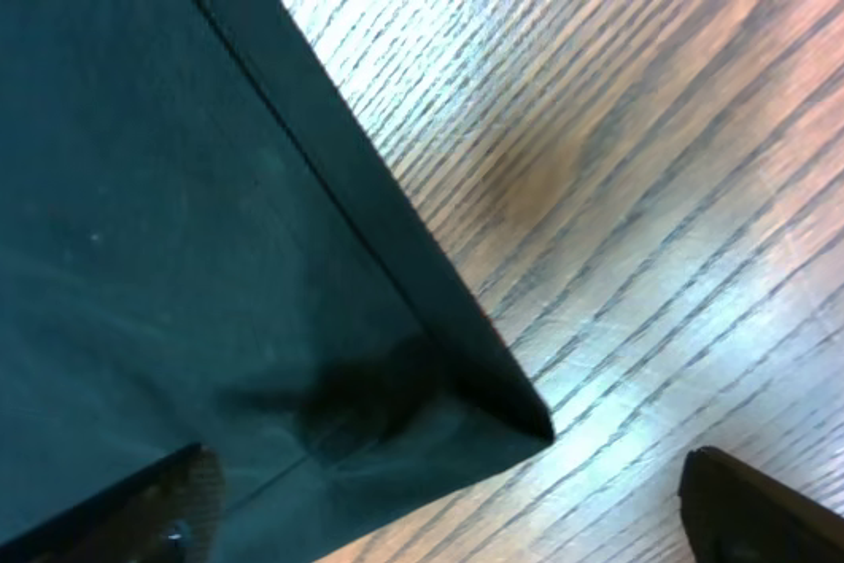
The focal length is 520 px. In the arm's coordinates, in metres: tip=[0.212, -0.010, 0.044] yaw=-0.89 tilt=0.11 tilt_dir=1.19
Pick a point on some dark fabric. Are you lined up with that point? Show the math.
Dark fabric: at (205, 291)
Where the gripper would land: (460, 344)
Gap right in the picture ≈ -0.073 m
Gap up in the picture ≈ 0.014 m
Picture right, in the arm's axes = (cos(yaw), sin(yaw)) = (cos(-0.89), sin(-0.89)) = (0.629, -0.777)
Picture up, in the arm's axes = (-sin(yaw), cos(yaw)) = (0.777, 0.629)
Move = gap right · picture right + gap up · picture up = -0.073 · (0.629, -0.777) + 0.014 · (0.777, 0.629) = (-0.035, 0.066) m
Target = tip + move = (0.212, -0.010) + (-0.035, 0.066) = (0.177, 0.056) m
Length of the move = √((-0.035)² + 0.066²) = 0.075 m
Lined up (within 0.02 m)? 0.075 ≥ 0.02, so no
